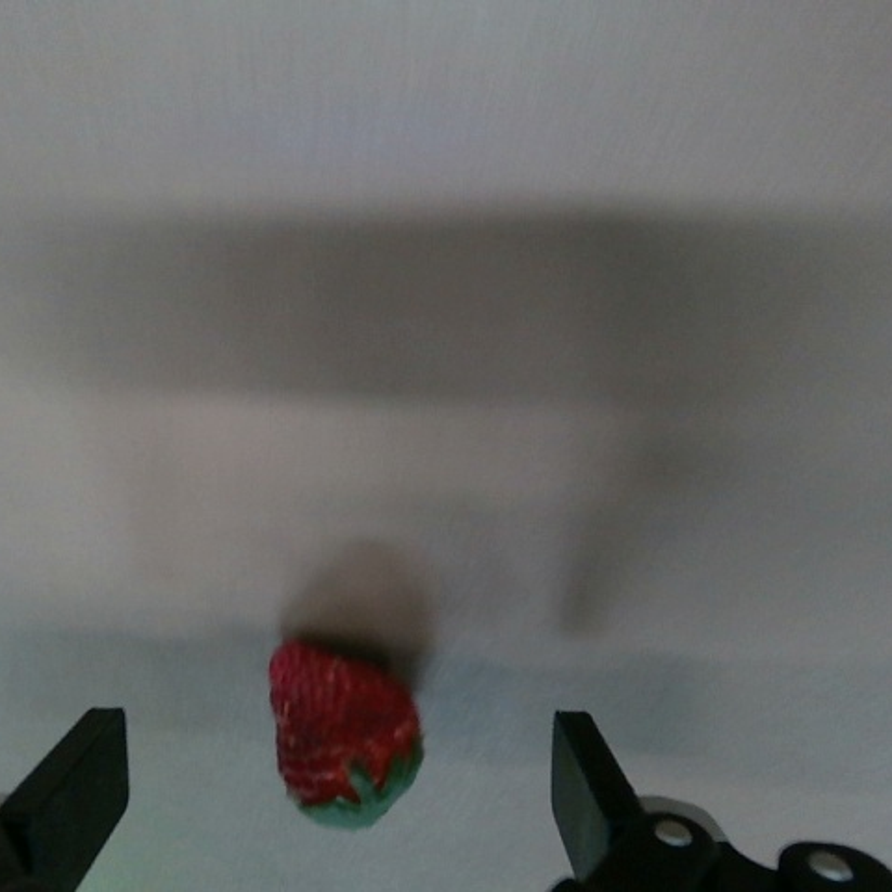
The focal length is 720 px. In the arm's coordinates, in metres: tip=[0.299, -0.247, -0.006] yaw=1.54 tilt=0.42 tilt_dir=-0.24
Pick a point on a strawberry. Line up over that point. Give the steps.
Strawberry: pixel (341, 731)
Where the gripper would land: (341, 726)
Error right in the image ≈ 0.002 m
Error up in the image ≈ 0.010 m
Image right, in the arm's axes = (cos(yaw), sin(yaw)) = (cos(1.54), sin(1.54)) = (0.031, 1.000)
Image up, in the arm's axes = (-sin(yaw), cos(yaw)) = (-1.000, 0.031)
Move = error right × image right + error up × image up = 0.002 × (0.031, 1.000) + 0.010 × (-1.000, 0.031) = (-0.010, 0.002) m
New position = tip + move = (0.299, -0.247) + (-0.010, 0.002) = (0.289, -0.245) m
Length of the move = √((-0.010)² + 0.002²) = 0.010 m
Lined up already (within 0.02 m)? 0.010 < 0.02, so yes
